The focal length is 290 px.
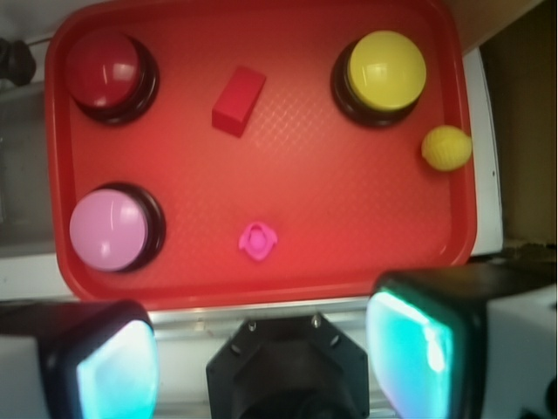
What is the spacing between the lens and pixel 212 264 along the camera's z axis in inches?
10.69

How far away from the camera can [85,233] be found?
0.24 meters

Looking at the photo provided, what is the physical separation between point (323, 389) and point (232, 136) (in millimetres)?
221

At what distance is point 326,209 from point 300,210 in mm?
25

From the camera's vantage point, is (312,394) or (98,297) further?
(98,297)

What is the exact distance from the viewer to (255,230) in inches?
10.24

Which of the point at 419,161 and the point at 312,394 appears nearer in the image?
the point at 312,394

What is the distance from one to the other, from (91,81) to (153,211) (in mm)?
125

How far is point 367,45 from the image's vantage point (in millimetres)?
237

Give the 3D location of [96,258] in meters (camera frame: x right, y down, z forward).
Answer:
(-0.147, 0.039, 0.244)

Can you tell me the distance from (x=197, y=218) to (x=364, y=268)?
0.17m

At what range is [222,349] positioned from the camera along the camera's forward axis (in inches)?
10.47

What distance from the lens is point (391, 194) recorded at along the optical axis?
27.3 centimetres

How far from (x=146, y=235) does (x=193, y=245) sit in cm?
4.5

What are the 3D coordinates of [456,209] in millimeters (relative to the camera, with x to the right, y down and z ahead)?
(186, -4, 270)

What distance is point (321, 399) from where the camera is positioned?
190 millimetres

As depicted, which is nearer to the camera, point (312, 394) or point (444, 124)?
point (312, 394)

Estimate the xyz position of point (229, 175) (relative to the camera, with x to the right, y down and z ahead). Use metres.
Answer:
(-0.033, -0.035, 0.271)

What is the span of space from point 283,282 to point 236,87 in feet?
0.60

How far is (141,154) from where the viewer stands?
26.9cm

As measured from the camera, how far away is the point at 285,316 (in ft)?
0.88
